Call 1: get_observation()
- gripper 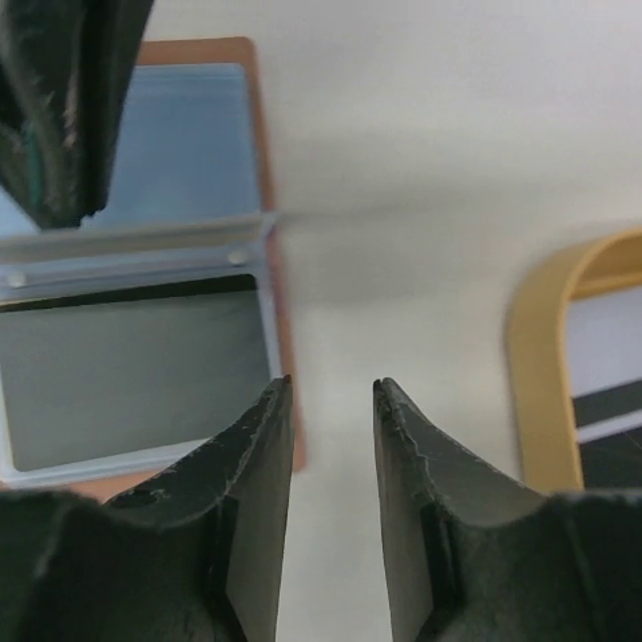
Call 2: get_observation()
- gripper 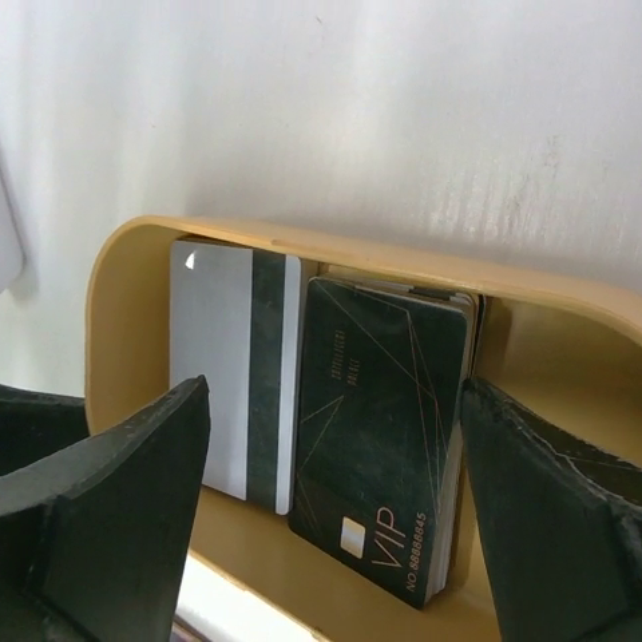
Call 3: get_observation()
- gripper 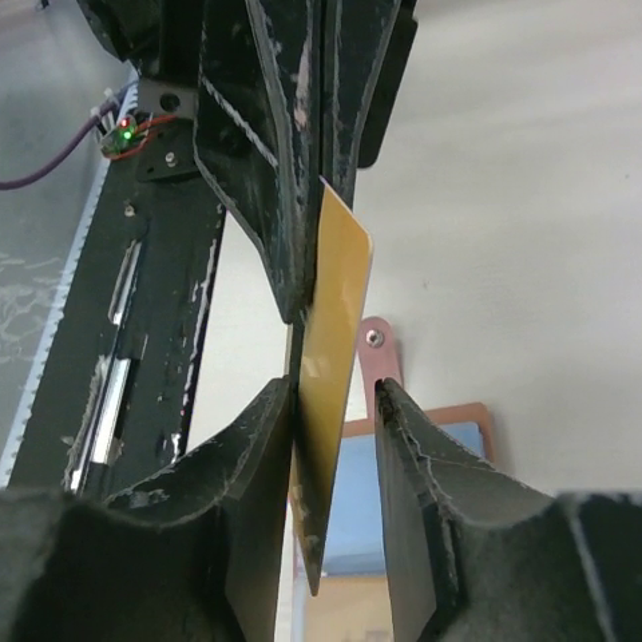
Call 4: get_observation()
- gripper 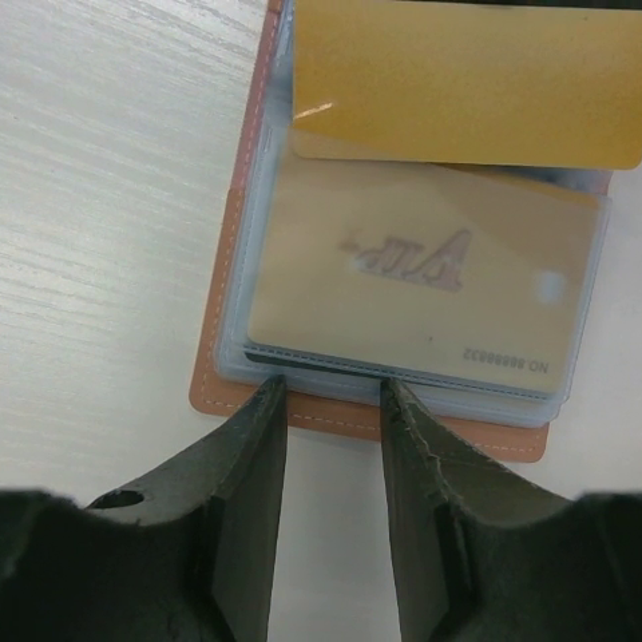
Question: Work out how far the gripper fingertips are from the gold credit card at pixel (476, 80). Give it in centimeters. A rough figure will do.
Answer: 8 centimetres

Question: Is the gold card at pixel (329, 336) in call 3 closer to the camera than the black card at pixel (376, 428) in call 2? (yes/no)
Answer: Yes

